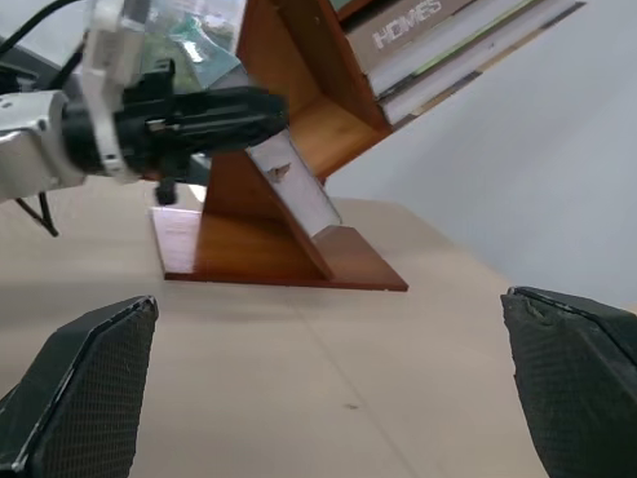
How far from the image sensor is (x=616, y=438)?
2.75 inches

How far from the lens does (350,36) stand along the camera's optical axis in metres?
0.438

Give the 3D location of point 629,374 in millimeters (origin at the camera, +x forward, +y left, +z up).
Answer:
(70, -41, -18)

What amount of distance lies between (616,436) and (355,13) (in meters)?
0.427

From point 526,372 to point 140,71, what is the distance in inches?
11.48

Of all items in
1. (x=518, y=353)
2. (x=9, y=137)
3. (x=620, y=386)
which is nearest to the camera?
(x=620, y=386)

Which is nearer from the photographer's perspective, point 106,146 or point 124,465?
point 124,465

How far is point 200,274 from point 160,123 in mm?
204

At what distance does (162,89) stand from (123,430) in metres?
0.277

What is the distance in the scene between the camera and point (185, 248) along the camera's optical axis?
20.52 inches

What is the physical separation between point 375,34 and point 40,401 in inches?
17.31

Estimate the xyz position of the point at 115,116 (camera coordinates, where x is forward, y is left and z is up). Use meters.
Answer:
(0.307, 0.125, 0.076)

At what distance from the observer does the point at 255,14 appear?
544mm

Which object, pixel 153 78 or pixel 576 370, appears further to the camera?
pixel 153 78

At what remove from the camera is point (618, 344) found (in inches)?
2.90

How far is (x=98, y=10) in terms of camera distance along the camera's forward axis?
0.271 metres

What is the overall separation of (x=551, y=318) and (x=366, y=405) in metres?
0.317

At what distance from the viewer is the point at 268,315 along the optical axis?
17.72 inches

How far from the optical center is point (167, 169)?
1.077 feet

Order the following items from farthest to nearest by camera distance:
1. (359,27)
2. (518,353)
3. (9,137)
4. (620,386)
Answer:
1. (359,27)
2. (9,137)
3. (518,353)
4. (620,386)

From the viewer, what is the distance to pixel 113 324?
8.0 centimetres

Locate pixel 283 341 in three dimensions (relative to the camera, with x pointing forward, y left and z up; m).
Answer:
(0.422, 0.029, -0.085)

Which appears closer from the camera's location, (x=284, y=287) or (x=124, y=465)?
(x=124, y=465)
